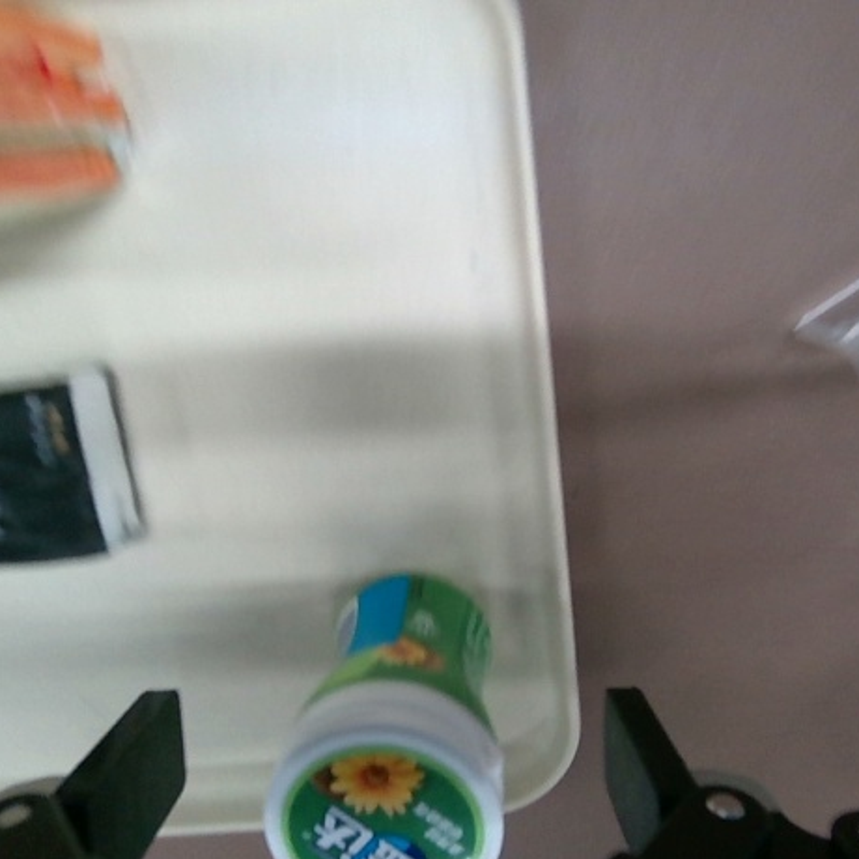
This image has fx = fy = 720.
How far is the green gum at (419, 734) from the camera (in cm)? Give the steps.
True size ≈ 4.6 cm
Edge pixels: (294, 734), (495, 734)
Size in pixels = 495 − 294 = 201 px
Depth = focal length × true size / size in pixels = 720 × 4.6 / 201 = 16.5 cm
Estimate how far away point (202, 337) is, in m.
0.22
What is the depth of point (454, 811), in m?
0.16
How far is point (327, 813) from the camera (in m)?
0.16
